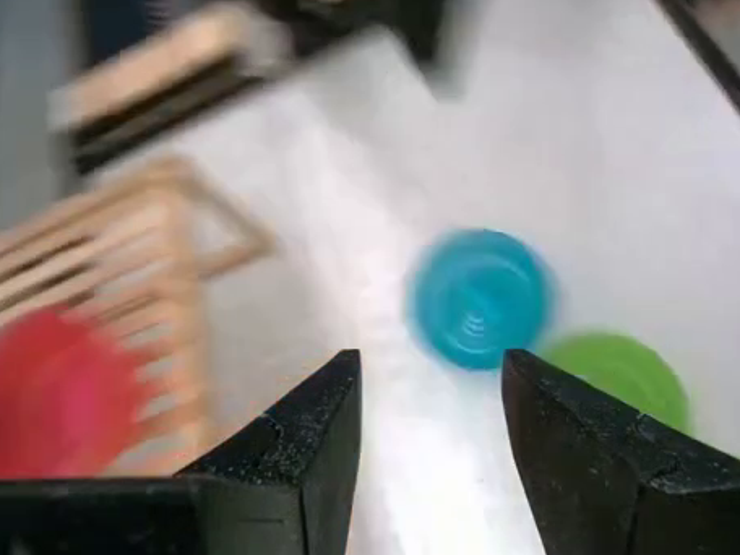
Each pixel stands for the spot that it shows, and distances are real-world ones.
Q: distance between point <503, 471> and point <330, 232>? Tell me briefly.
Answer:
Estimated: 296 mm.
Tell me how far into the scene point <99, 244> sits, measured from the camera. Tell me briefly.
Answer:
It's roughly 435 mm from the lens.
Can you estimate how far point <67, 289> is from point <54, 83>? Tell me briefly.
Answer:
2440 mm or so.
depth of point <672, 52>
Tell me briefly.
Answer:
Looks like 509 mm.
